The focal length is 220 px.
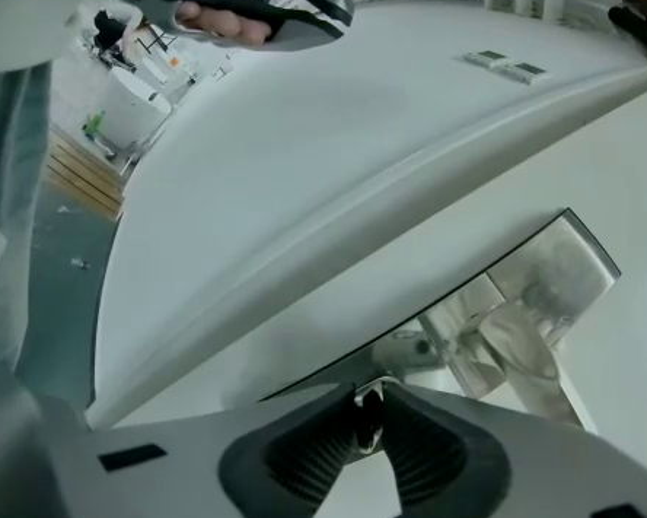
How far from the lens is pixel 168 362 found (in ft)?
1.016

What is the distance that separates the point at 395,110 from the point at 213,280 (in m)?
0.425

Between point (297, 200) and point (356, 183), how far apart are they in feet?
0.303

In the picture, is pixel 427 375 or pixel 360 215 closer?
pixel 427 375

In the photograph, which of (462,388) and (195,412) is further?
(195,412)

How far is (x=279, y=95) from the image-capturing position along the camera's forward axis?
0.422 meters

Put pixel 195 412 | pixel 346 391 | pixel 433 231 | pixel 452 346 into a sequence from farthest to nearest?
1. pixel 195 412
2. pixel 433 231
3. pixel 452 346
4. pixel 346 391

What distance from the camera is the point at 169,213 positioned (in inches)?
18.98

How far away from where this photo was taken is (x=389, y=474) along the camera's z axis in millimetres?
111

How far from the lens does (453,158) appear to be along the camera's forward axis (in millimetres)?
219

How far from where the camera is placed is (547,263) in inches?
4.17

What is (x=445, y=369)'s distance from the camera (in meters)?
0.116

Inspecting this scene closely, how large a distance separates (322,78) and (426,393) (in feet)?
1.848

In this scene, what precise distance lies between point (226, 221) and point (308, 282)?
24.3 cm

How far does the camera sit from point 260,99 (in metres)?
0.431

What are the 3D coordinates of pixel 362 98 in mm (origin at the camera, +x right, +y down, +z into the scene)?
(66, -327, 394)

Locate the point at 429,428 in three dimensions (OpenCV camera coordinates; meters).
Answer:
(0.035, 0.060, 0.059)

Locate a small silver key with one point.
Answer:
[369, 410]
